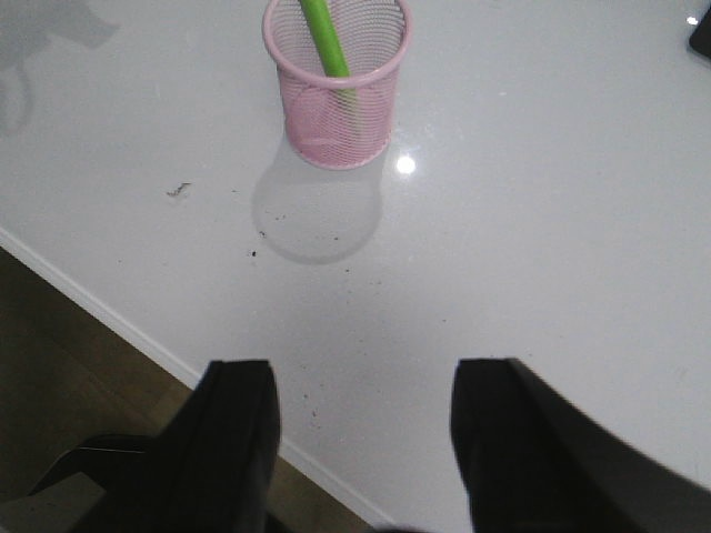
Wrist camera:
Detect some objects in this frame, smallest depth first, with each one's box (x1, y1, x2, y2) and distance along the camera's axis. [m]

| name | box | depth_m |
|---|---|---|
| black object | [71, 361, 282, 533] | 0.082 |
| black object | [451, 360, 711, 533] | 0.086 |
| green pen | [300, 0, 350, 78] | 0.352 |
| pink mesh pen holder | [263, 0, 411, 170] | 0.353 |
| black object | [689, 8, 711, 58] | 0.458 |

